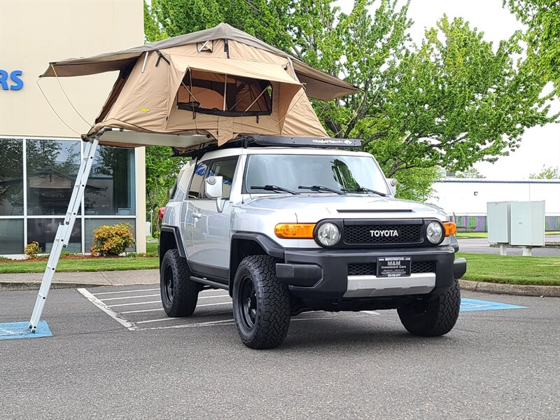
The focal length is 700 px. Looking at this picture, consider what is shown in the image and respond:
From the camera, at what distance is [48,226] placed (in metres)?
19.5

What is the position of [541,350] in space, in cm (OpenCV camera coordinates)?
(247, 132, 657)

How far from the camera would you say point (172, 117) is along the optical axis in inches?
340

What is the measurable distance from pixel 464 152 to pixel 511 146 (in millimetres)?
2845

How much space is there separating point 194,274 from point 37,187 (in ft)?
40.2

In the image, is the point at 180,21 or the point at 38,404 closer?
the point at 38,404

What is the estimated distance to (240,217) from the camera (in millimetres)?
7172

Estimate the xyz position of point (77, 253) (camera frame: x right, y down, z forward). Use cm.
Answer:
(-573, 122, 1969)

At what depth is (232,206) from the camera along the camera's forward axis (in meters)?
7.51

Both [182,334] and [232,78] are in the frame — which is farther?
[232,78]

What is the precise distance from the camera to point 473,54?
867 inches

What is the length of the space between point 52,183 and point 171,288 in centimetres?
1163

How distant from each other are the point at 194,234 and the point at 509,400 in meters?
4.72

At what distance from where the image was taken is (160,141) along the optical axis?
30.7ft

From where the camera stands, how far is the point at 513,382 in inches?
209

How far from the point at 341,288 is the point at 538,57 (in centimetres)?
929

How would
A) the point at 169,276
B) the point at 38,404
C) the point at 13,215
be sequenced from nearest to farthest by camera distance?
the point at 38,404, the point at 169,276, the point at 13,215

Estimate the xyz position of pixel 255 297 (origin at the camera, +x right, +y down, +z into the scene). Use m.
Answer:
(-0.24, 0.87, 6.86)

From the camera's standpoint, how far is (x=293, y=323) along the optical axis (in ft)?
28.2

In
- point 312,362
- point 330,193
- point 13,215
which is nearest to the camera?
point 312,362

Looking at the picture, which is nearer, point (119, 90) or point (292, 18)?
point (119, 90)

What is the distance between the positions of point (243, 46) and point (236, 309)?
419 cm

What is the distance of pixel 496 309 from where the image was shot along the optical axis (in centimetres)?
973
